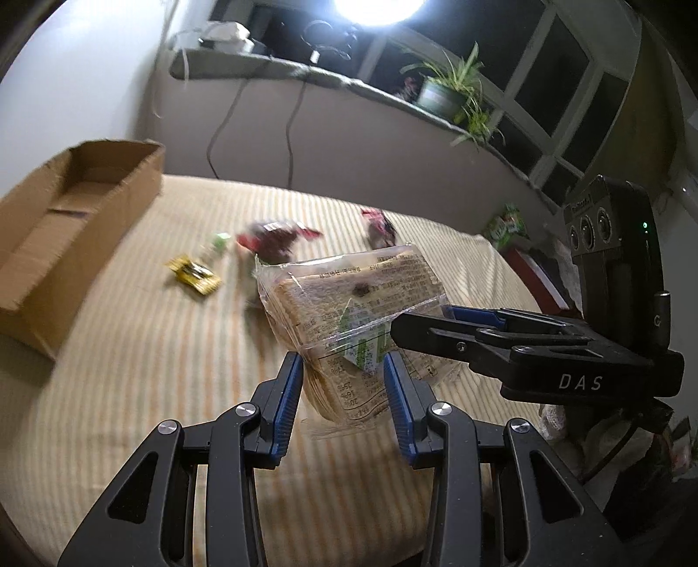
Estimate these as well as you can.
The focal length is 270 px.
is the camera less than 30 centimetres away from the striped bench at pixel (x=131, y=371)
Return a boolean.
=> true
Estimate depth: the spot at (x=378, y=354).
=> around 12.6 centimetres
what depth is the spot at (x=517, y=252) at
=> around 85.3 centimetres
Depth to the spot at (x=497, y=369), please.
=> around 9.4 centimetres
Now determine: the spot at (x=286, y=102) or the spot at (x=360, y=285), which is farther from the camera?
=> the spot at (x=286, y=102)
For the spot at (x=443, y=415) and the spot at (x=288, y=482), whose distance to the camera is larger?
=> the spot at (x=288, y=482)
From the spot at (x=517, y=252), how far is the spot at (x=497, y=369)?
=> around 97.9 centimetres
